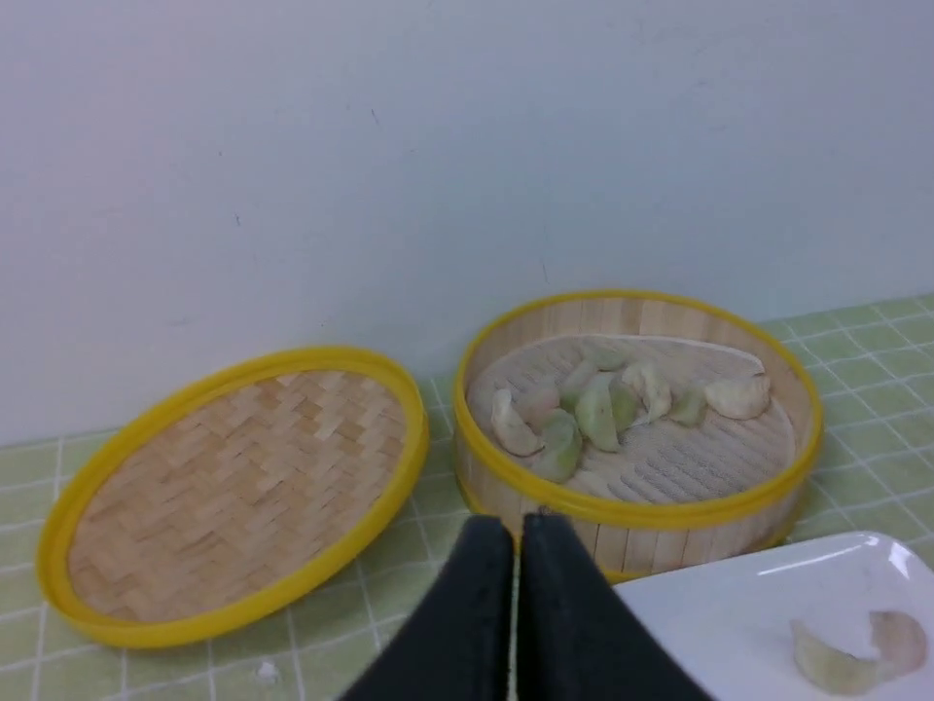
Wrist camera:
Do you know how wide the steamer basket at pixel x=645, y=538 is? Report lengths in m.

0.244 m.

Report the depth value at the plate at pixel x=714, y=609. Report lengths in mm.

549 mm.

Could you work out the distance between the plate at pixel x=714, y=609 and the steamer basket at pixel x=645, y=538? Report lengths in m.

0.064 m.

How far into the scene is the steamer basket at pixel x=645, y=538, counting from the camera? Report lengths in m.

0.540 m.

